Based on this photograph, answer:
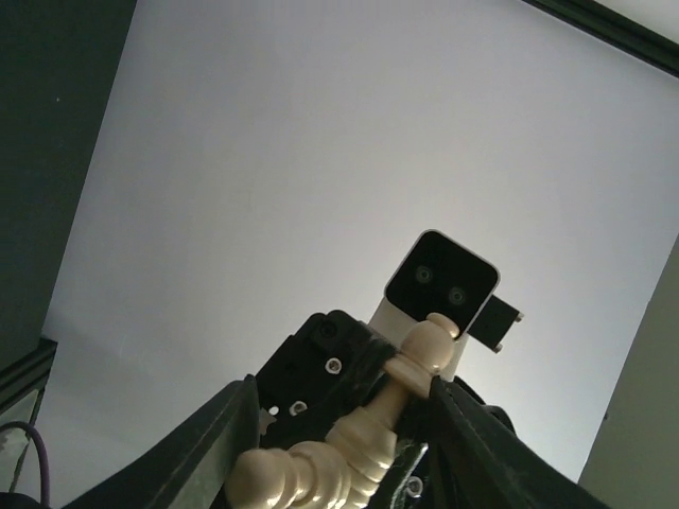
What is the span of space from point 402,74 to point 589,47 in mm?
309

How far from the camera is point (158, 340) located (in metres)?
0.619

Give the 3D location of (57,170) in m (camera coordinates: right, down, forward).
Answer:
(-0.311, -0.096, 0.451)

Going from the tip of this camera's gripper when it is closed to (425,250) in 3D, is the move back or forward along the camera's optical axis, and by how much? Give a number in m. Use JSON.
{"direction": "forward", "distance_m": 0.102}

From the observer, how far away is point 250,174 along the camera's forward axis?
608mm

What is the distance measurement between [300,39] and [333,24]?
0.053 meters

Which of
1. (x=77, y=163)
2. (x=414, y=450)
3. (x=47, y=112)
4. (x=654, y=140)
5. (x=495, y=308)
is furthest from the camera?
(x=654, y=140)

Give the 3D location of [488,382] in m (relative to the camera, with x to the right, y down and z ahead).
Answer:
(0.249, 0.210, 0.700)

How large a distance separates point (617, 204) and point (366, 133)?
444 millimetres

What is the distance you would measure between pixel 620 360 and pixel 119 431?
848 mm

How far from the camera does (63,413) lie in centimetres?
61.5

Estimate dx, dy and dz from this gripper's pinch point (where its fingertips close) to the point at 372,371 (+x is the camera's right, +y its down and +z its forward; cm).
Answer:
(0.7, -0.4, 1.0)

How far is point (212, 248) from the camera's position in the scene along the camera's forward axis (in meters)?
0.613

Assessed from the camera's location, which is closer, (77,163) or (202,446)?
(202,446)

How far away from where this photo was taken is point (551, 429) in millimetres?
729

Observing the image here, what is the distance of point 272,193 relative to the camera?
0.616 m

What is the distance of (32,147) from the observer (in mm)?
395

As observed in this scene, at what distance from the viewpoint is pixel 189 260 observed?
2.004 feet

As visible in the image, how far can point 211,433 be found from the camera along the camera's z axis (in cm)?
6.7

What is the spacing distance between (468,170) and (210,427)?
64.6 cm

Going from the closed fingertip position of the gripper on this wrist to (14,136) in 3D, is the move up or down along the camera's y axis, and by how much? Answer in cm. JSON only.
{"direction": "up", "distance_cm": 14.1}

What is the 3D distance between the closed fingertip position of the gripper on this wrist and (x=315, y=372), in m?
0.082

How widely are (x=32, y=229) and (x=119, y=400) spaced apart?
30.6 cm

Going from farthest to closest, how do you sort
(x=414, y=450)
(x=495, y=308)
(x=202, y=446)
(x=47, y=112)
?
(x=47, y=112) > (x=495, y=308) > (x=414, y=450) > (x=202, y=446)

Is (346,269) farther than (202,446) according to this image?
Yes

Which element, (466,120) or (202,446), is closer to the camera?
(202,446)

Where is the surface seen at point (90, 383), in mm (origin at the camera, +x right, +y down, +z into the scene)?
(-373, 187, 614)
